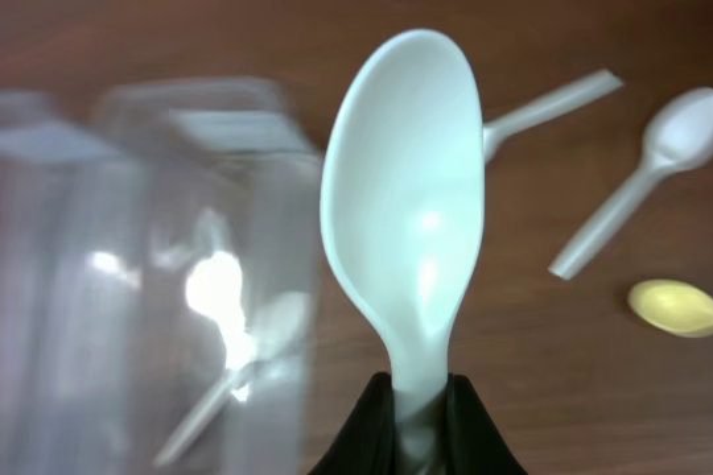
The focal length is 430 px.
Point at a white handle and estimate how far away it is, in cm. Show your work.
Location: (600, 228)
Endpoints: (557, 274), (653, 171)
Size in pixels = √((653 - 557)² + (274 - 171)²) = 141 px
Actual size ≈ 10.4 cm
Depth = focal length · actual size / size in pixels = 430 · 10.4 / 141 = 31.7 cm
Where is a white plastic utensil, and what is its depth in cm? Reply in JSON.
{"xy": [688, 132], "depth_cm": 30.6}
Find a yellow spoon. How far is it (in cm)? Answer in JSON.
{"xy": [674, 305], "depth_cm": 28.2}
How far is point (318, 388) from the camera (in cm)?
32.6
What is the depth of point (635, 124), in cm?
32.2
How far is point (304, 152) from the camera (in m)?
0.36
